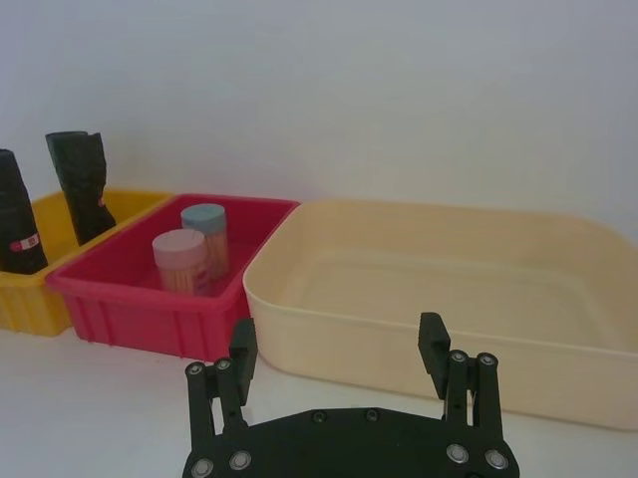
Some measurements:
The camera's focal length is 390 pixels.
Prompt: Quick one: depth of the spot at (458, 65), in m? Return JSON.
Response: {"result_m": 0.424}

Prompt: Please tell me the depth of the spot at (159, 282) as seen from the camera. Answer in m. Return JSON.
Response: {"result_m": 0.455}

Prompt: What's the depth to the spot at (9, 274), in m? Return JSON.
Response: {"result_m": 0.349}

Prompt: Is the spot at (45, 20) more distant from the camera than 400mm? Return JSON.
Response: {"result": true}

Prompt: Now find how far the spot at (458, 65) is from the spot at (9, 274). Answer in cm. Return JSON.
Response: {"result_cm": 49.0}

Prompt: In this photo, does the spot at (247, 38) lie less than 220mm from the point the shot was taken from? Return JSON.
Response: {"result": false}

